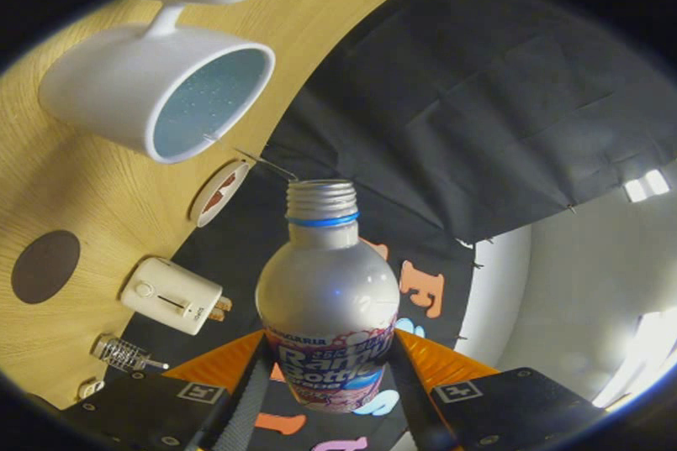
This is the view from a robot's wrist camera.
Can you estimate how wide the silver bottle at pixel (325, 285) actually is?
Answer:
around 6.3 cm
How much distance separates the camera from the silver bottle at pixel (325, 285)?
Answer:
around 10.3 cm
